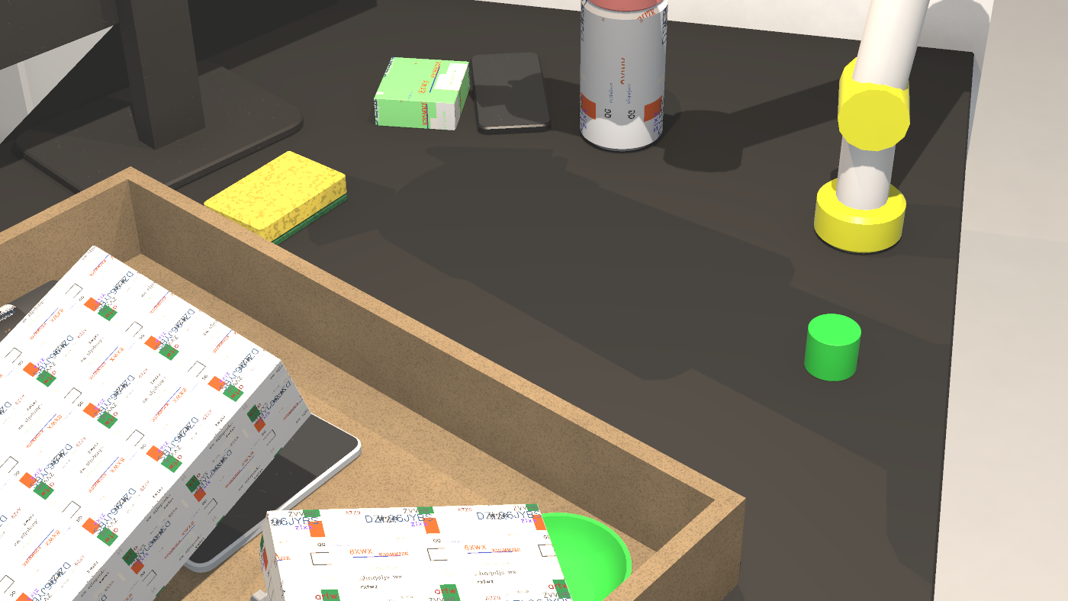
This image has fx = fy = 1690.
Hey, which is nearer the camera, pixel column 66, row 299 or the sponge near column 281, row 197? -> pixel column 66, row 299
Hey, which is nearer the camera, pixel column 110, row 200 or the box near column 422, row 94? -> pixel column 110, row 200
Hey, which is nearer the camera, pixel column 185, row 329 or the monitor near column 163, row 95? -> pixel column 185, row 329
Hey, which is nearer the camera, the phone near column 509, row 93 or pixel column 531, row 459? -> pixel column 531, row 459
